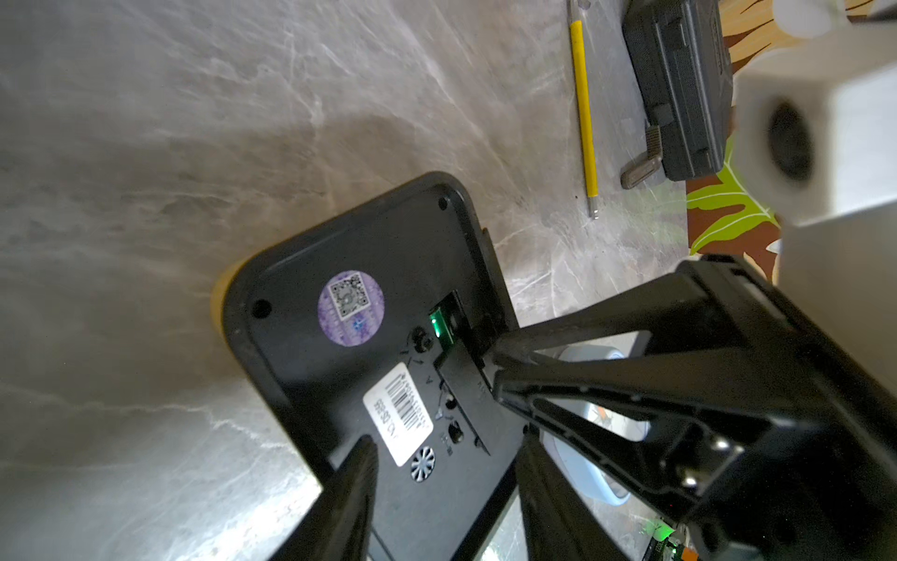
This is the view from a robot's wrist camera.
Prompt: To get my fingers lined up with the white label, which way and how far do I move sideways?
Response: Left 19mm.

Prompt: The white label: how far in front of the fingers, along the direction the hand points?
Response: Approximately 20mm.

